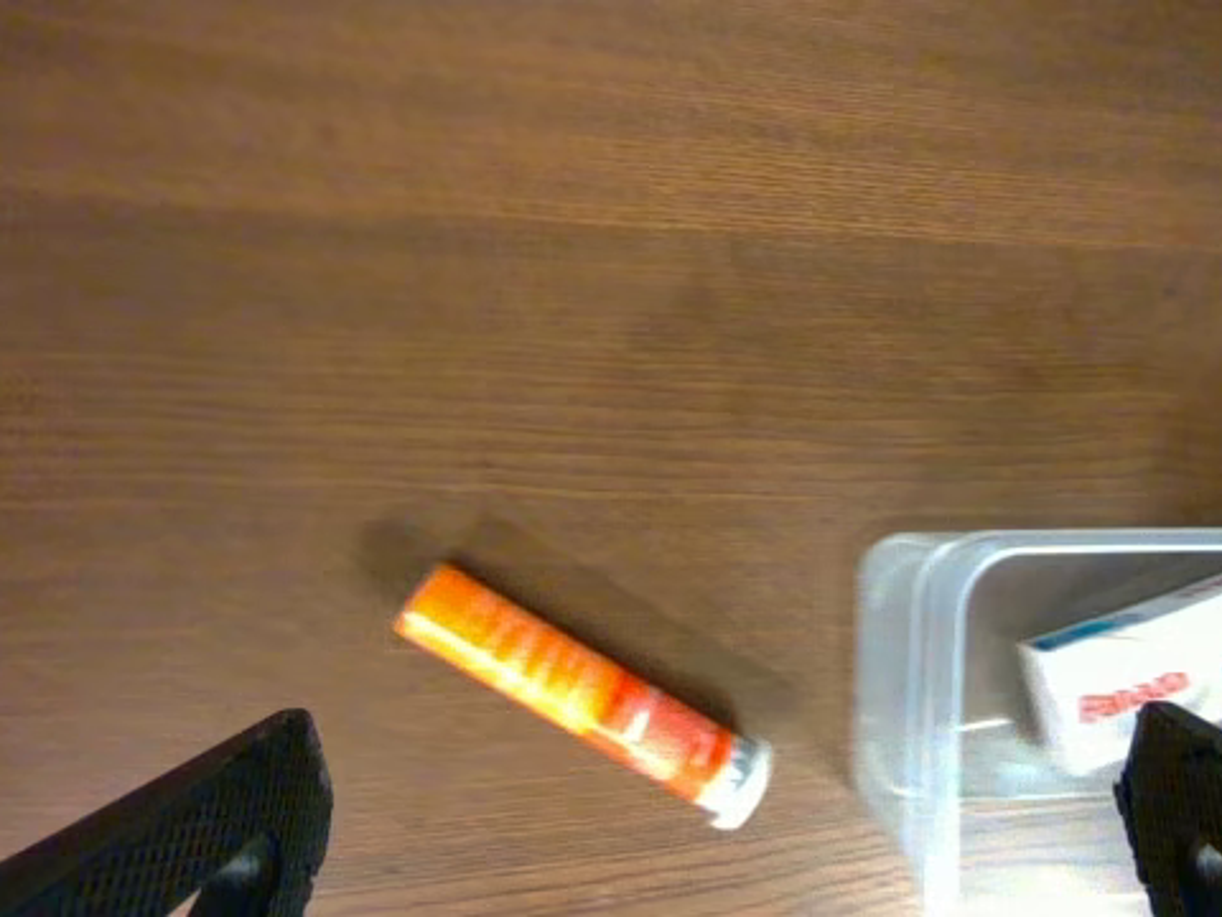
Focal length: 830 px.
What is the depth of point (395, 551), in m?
0.304
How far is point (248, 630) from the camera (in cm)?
29.5
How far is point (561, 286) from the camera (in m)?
0.316
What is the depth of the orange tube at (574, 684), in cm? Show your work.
Physical span ≈ 14.3 cm
Endpoints: (417, 589), (759, 796)
Apparent span = √((759 - 417)² + (796 - 589)²) = 400 px
Distance = focal length · physical span / apparent span = 830 · 14.3 / 400 = 29.7 cm
